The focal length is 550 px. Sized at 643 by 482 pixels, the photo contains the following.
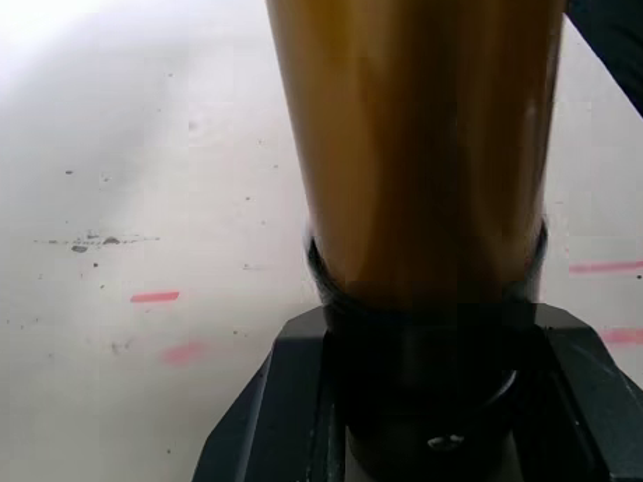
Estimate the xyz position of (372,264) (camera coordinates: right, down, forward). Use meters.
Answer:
(0.006, 0.003, 0.061)

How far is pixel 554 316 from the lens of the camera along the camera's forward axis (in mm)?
77

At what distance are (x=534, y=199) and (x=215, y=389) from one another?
69 millimetres

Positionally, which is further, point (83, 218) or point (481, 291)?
point (83, 218)

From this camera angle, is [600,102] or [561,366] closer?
[561,366]

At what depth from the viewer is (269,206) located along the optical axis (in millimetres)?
144

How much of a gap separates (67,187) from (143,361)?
0.074 m

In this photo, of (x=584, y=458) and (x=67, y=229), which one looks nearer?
(x=584, y=458)

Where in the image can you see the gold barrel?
[410,105]

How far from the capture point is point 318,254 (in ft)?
0.230

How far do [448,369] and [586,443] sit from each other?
1.7 centimetres

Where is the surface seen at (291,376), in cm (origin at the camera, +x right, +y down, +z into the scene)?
(-0.4, 1.7, 6.8)

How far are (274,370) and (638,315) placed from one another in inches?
2.99

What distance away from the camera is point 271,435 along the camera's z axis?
61mm

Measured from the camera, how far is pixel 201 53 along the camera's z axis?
0.720 feet

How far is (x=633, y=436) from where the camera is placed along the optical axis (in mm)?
57

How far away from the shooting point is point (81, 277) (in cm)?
13.4

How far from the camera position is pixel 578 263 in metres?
0.116
